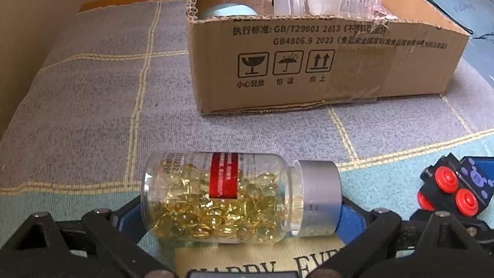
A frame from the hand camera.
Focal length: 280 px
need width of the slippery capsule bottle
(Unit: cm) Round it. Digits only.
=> 4
